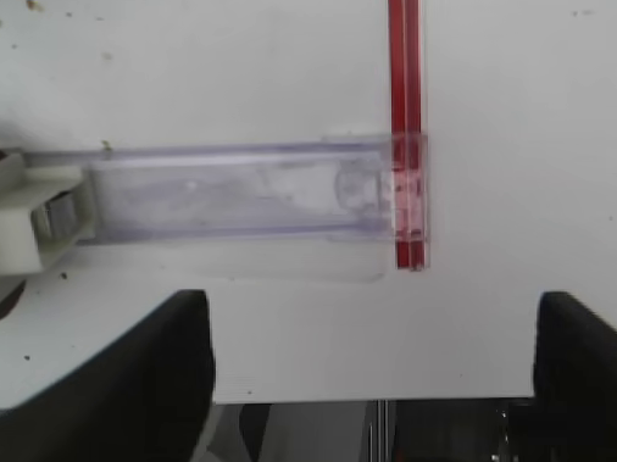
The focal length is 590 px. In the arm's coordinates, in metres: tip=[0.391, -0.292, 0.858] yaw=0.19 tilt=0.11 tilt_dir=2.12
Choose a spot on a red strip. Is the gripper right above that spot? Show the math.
Red strip: pixel (400, 109)
Where the gripper would land: (383, 193)
Gap right in the image ≈ 0.006 m
Gap up in the image ≈ 0.030 m
Image right, in the arm's axes = (cos(yaw), sin(yaw)) = (cos(0.19), sin(0.19)) = (0.982, 0.189)
Image up, in the arm's axes = (-sin(yaw), cos(yaw)) = (-0.189, 0.982)
Move = gap right × image right + gap up × image up = 0.006 × (0.982, 0.189) + 0.030 × (-0.189, 0.982) = (0.000, 0.031) m
Target = tip + move = (0.391, -0.292) + (0.000, 0.031) = (0.391, -0.261) m
Distance to move = √(0.000² + 0.031²) = 0.031 m
Lined up (within 0.02 m)? 0.031 ≥ 0.02, so no
